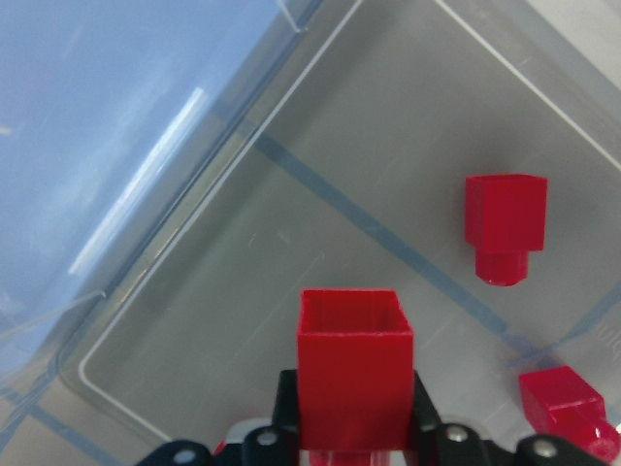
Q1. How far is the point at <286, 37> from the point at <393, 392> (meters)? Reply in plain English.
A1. 0.192 m or so.

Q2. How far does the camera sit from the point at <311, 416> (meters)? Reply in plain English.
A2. Looks like 0.130 m.

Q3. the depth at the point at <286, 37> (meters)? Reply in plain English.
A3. Looks like 0.242 m.

